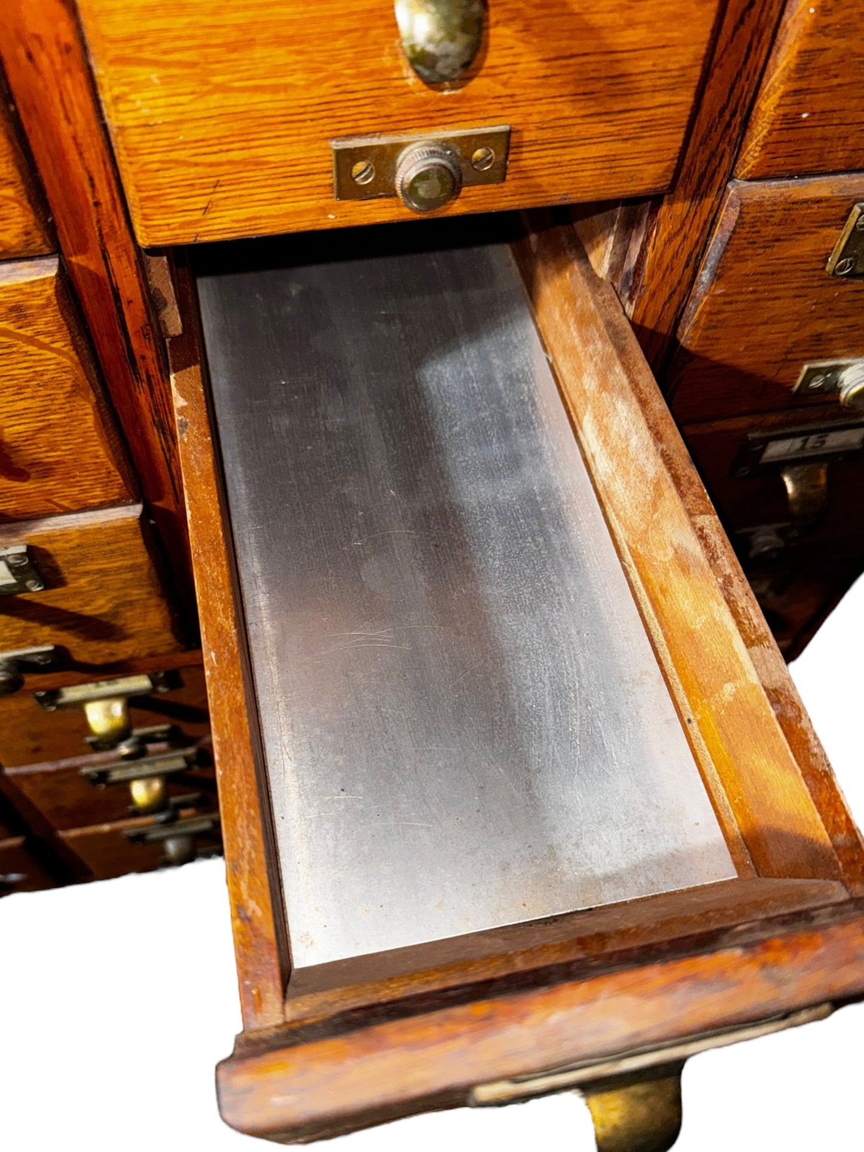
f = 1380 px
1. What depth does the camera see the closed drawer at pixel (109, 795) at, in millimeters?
787 mm
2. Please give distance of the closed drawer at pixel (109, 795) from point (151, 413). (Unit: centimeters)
33.4 cm
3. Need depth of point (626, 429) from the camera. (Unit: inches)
19.4 in
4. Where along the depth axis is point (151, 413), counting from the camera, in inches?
20.5 in
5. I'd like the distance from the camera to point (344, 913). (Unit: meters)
0.434 m
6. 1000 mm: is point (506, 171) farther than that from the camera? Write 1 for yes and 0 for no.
0
